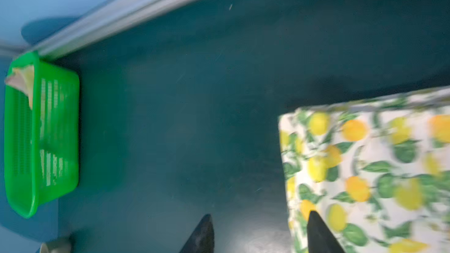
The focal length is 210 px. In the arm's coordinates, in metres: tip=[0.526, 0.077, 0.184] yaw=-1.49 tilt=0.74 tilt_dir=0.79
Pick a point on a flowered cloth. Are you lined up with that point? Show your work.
Flowered cloth: pixel (419, 171)
Going straight down, the gripper lands at: (320, 169)
Offset right in the picture ≈ 0.080 m
Offset up in the picture ≈ 0.006 m
Picture right, in the arm's axes = (cos(yaw), sin(yaw)) = (cos(-1.49), sin(-1.49)) = (0.081, -0.997)
Picture up, in the arm's axes = (-sin(yaw), cos(yaw)) = (0.997, 0.081)
Move = offset right × picture right + offset up × picture up = 0.080 × (0.081, -0.997) + 0.006 × (0.997, 0.081) = (0.012, -0.079) m
Goal = tip + move = (0.526, 0.077) + (0.012, -0.079) = (0.538, -0.002) m
Distance to move = √(0.012² + (-0.079)²) = 0.080 m
Lined up (within 0.02 m)? 0.080 ≥ 0.02, so no
